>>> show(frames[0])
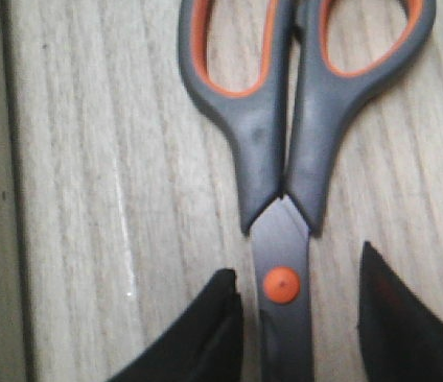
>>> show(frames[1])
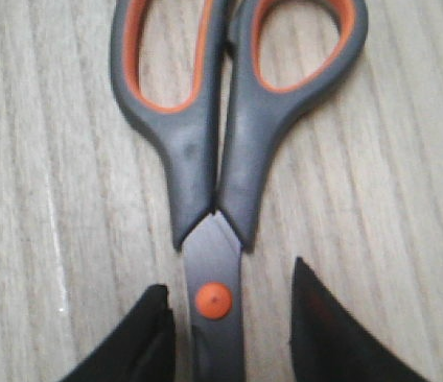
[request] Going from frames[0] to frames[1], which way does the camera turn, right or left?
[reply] Right.
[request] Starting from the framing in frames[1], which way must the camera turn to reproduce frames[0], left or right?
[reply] Left.
